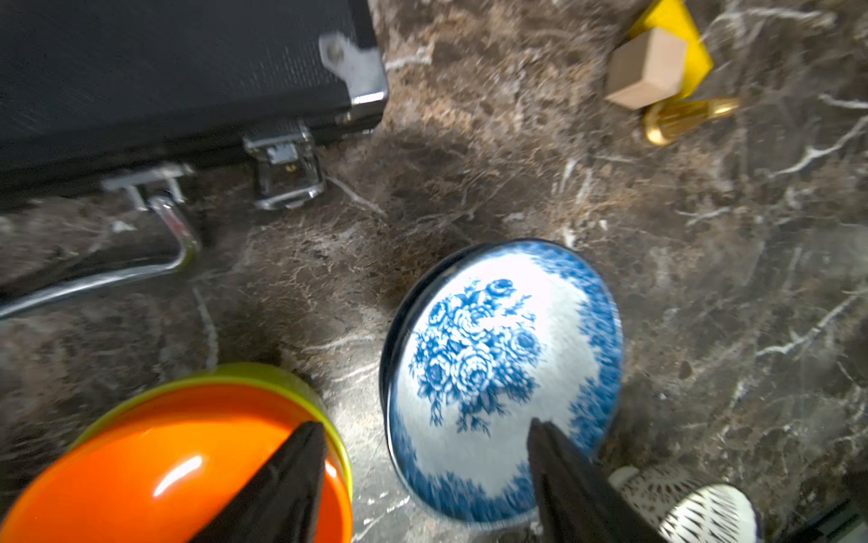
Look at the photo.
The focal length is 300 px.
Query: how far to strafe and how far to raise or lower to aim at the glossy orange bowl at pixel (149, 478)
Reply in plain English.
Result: The planar move that aligns the end effector with the glossy orange bowl at pixel (149, 478) is 0.117 m to the left and 0.046 m down.
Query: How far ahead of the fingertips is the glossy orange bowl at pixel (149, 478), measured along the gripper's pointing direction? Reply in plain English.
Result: The axial distance from the jaws to the glossy orange bowl at pixel (149, 478) is 0.014 m.
